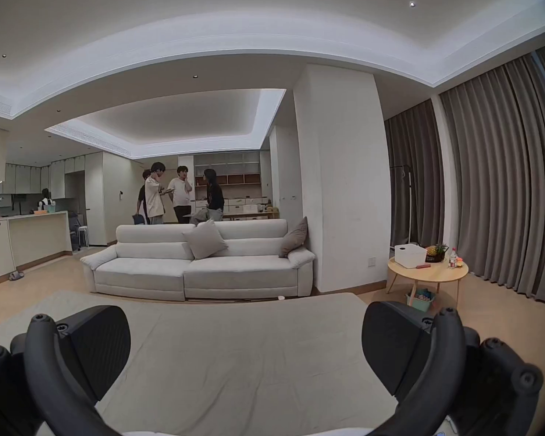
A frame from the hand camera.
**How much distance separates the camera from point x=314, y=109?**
1.771 metres.

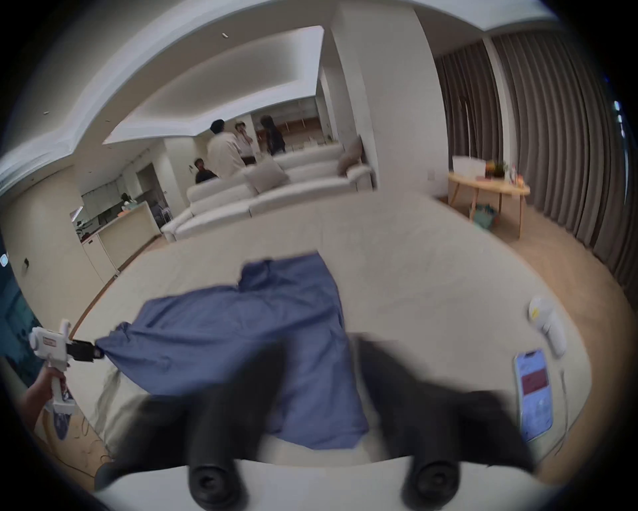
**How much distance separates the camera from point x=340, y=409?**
0.190 metres.

